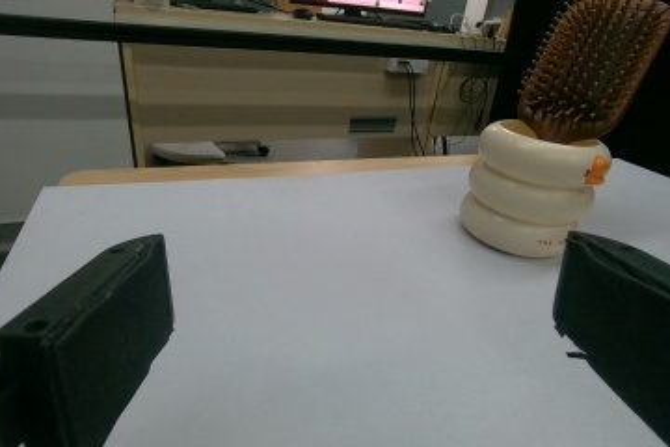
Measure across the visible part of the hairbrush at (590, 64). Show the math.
Physical size ≈ 8.5 cm
Opposite edges: (543, 39), (635, 88)
Size in the image = √((635 - 543)² + (88 - 39)²) = 104 px
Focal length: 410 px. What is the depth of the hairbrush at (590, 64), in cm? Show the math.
Distance = focal length · physical size / size in the image = 410 · 8.5 / 104 = 33.5 cm
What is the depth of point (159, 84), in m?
1.298
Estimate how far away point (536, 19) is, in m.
1.376
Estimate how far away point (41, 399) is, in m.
0.056
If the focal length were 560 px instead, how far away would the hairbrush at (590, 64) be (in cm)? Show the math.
Distance = focal length · physical size / size in the image = 560 · 8.5 / 104 = 45.8 cm
